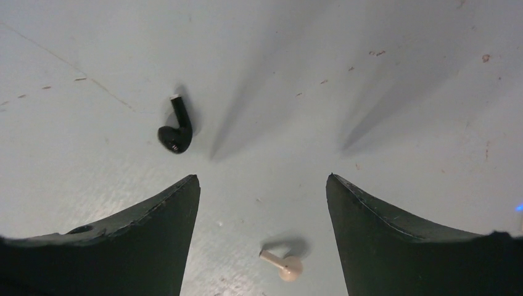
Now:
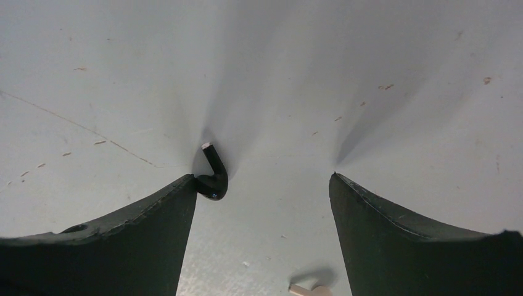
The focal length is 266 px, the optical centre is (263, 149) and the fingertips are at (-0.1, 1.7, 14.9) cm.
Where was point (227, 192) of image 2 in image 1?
[190, 147]
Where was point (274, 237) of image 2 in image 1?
[249, 200]
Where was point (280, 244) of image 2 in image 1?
[255, 208]
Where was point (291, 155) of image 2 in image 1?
[271, 115]
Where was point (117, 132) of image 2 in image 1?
[98, 71]
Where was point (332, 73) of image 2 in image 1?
[322, 32]
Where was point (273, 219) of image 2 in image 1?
[248, 181]
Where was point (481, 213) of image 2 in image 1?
[463, 201]
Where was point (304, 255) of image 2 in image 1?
[278, 222]
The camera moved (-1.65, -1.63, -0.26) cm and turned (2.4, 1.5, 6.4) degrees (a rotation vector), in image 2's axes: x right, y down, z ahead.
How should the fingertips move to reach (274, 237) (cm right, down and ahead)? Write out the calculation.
Same point in image 1: (249, 200)
Lens distortion: small
With the camera's turn undone = (249, 200) rotated by (-2.4, -1.5, -6.4) degrees = (248, 213)
Parallax in x = 248 − 274 = -26 px
Pixels from centre = 248 − 263 = -15 px
Depth = (focal length × move right − pixels from centre × move ahead) / parallax = (266 × (-1.65) − (-15) × (-0.26)) / (-26) = (-438.9 − 3.9) / (-26) = -442.8 / (-26) = 17.0 cm
Right of the camera = (x − centre x) × depth / focal length = (274 − 263) × 17.0 / 266 = 0.7 cm
Down from the camera = (y − centre y) × depth / focal length = (237 − 149) × 17.0 / 266 = 5.6 cm
From the fingertips = (right, down, depth) − fingertips = (0.7, 5.6, 17.0) − (-0.1, 1.7, 14.9) = (0.8, 3.9, 2.1) cm
Would closing now pinch that exact spot? no
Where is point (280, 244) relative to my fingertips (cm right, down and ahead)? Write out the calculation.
Same point in image 1: (255, 208)
Lens distortion: small
With the camera's turn undone = (255, 208) rotated by (-2.4, -1.5, -6.4) degrees = (255, 221)
Parallax in x = 255 − 280 = -25 px
Pixels from centre = 255 − 263 = -8 px
Depth = (focal length × move right − pixels from centre × move ahead) / parallax = (266 × (-1.65) − (-8) × (-0.26)) / (-25) = (-438.9 − 2.08) / (-25) = -440.98 / (-25) = 17.6 cm
Right of the camera = (x − centre x) × depth / focal length = (280 − 263) × 17.6 / 266 = 1.1 cm
Down from the camera = (y − centre y) × depth / focal length = (244 − 149) × 17.6 / 266 = 6.3 cm
From the fingertips = (right, down, depth) − fingertips = (1.1, 6.3, 17.6) − (-0.1, 1.7, 14.9) = (1.2, 4.6, 2.7) cm
Would closing now pinch that exact spot? no
